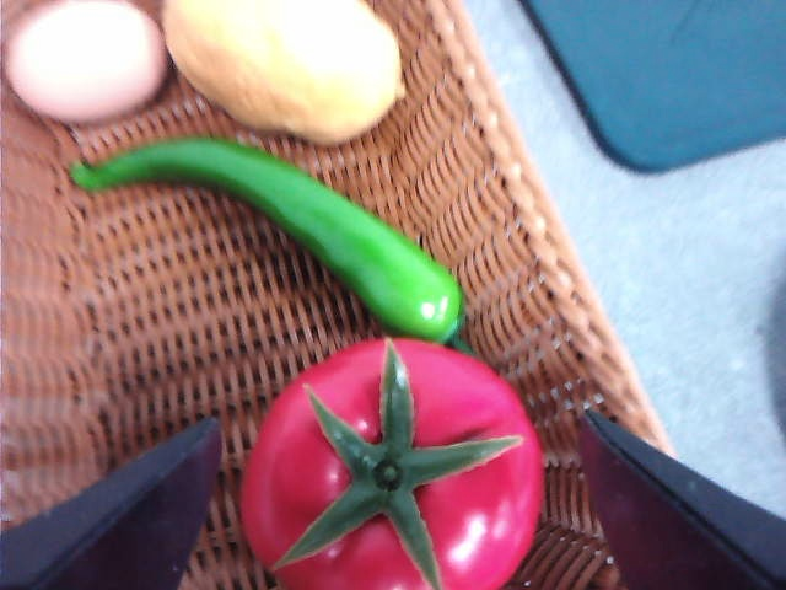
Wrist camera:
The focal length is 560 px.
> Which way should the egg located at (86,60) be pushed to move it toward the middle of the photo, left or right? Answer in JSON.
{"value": "right"}
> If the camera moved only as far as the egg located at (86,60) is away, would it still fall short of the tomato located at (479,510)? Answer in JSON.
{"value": "no"}
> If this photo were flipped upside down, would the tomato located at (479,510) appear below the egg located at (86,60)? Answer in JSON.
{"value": "no"}
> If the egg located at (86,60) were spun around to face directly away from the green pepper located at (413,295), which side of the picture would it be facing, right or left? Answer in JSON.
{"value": "left"}
